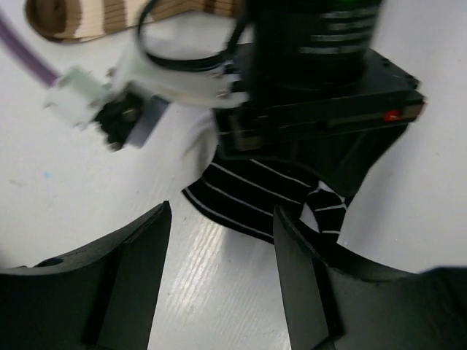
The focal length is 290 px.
Determine if the striped fabric at pixel (67, 21) is positioned left of the end effector.
(A) No (B) Yes

B

How far is the striped fabric at pixel (67, 21) beyond where the jaws currently end, along the gripper axis?
(A) 13.8 inches (B) 4.4 inches (C) 7.8 inches (D) 24.6 inches

C

